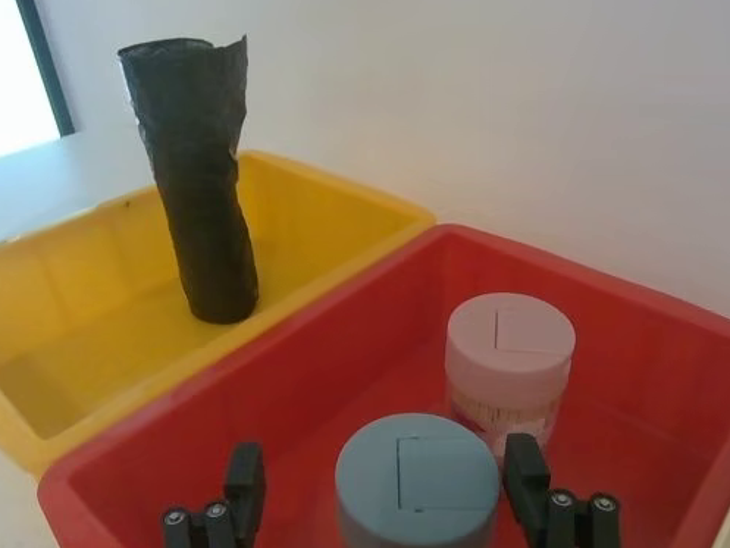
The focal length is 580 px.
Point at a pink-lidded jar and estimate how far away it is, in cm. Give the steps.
Pixel: (510, 357)
Edge pixels: (444, 365), (565, 388)
Span in pixels = sqrt((565 - 444)^2 + (388 - 365)^2) = 123 px
Real span ≈ 4.7 cm
Distance from the camera = focal length * real span / span in pixels = 580 * 4.7 / 123 = 22.2 cm
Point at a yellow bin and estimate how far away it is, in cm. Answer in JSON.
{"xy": [49, 340], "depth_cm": 35.9}
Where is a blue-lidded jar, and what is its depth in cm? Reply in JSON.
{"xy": [416, 487], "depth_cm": 17.1}
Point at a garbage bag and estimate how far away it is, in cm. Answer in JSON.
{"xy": [199, 177], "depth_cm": 30.6}
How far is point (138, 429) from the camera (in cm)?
21.4
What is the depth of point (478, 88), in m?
0.362
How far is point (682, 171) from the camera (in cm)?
30.4
